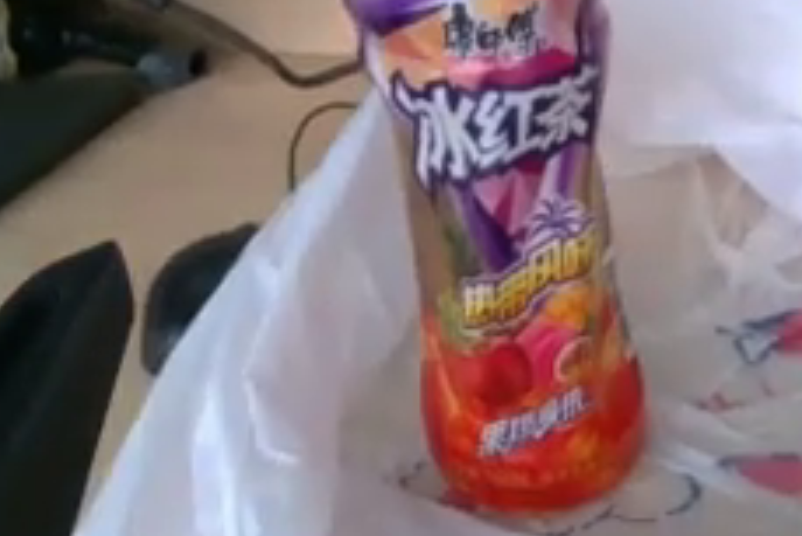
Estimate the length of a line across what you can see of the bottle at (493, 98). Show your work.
Physical size ≈ 5.1 cm
Edge pixels: (389, 108), (605, 89)
Apparent size = √((605 - 389)² + (108 - 89)²) = 217 px
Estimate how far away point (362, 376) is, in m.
0.331
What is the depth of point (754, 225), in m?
0.413
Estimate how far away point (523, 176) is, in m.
0.273
